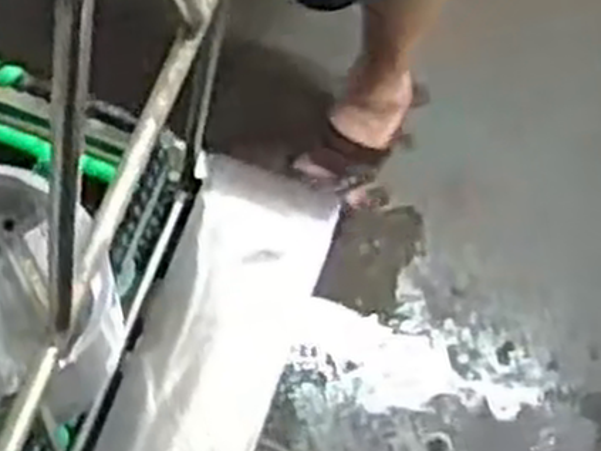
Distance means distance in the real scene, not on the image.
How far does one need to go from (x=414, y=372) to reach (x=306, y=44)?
0.413 metres

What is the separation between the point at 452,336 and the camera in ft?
4.642

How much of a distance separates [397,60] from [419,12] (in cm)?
5.9

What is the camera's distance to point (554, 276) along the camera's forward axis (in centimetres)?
144.1

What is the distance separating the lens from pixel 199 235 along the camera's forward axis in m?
0.696

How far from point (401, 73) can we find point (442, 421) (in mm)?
419

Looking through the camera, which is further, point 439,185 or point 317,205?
point 439,185

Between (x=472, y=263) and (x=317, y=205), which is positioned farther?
(x=472, y=263)

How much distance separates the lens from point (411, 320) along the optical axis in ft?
4.597

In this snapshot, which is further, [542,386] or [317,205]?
[542,386]

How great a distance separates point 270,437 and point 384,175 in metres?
0.375

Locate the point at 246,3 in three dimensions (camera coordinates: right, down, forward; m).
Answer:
(-0.065, -0.259, 1.349)

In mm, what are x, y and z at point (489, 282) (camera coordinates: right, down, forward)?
(231, 72, 1428)

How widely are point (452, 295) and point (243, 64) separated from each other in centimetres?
38.3

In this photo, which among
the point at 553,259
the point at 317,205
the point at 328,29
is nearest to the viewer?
the point at 317,205

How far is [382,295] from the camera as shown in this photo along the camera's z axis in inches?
55.40

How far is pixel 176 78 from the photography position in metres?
0.462

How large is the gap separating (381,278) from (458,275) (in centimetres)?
9.4

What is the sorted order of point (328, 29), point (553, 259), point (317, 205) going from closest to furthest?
point (317, 205) → point (328, 29) → point (553, 259)

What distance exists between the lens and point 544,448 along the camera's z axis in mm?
1403

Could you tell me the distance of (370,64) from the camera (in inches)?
53.28

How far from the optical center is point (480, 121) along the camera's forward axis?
1482 millimetres

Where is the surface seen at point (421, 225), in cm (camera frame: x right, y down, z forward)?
(14.8, 0.2, 142.5)
